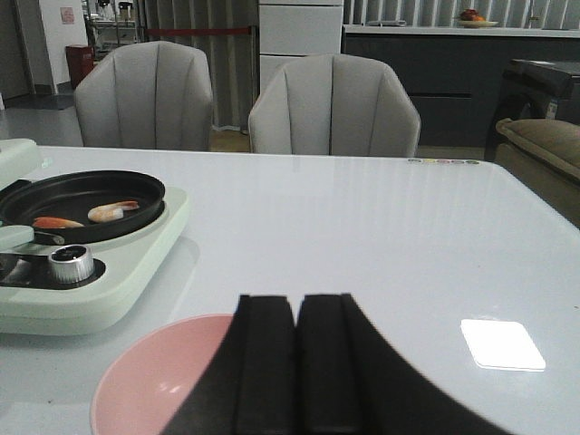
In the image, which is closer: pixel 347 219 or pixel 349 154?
pixel 347 219

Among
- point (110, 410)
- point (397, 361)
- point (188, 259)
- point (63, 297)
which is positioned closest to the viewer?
point (397, 361)

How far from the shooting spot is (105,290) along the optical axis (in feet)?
1.20

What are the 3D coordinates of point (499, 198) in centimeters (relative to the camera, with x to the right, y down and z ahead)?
(34.7, -1.5, 73.3)

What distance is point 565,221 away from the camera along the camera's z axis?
0.65 m

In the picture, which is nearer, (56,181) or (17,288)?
(17,288)

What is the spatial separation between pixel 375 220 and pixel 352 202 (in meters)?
0.07

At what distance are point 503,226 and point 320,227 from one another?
25.8 centimetres

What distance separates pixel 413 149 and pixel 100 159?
0.83 metres

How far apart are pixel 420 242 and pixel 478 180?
30.5cm

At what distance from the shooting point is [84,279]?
37.5 cm

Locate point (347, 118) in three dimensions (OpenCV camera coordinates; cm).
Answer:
(18.6, -27.4, 137.9)

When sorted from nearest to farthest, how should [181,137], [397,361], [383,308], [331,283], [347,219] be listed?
[397,361] < [383,308] < [331,283] < [347,219] < [181,137]

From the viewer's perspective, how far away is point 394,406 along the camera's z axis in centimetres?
6.9

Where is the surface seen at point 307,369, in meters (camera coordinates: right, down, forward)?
(0.004, 0.030, 0.084)

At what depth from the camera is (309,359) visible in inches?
3.41

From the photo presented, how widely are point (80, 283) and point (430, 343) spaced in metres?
0.31

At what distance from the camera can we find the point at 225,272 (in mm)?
504

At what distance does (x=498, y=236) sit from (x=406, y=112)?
738 millimetres

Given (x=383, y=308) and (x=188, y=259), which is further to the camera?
(x=188, y=259)

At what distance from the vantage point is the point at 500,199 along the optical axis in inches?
28.52

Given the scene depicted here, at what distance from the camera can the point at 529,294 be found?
0.47 metres

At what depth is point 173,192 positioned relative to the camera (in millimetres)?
562
